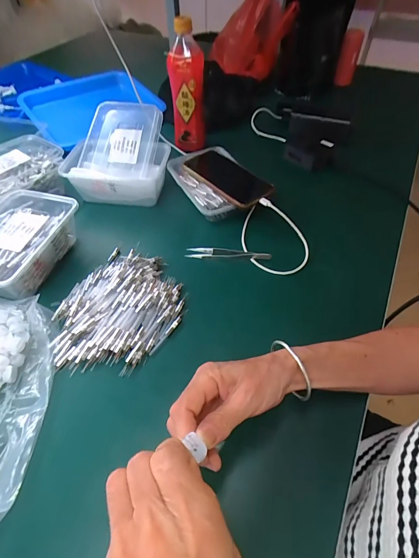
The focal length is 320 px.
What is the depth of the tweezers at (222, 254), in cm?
47.3
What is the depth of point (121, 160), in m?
0.534
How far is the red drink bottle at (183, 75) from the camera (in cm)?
59.7
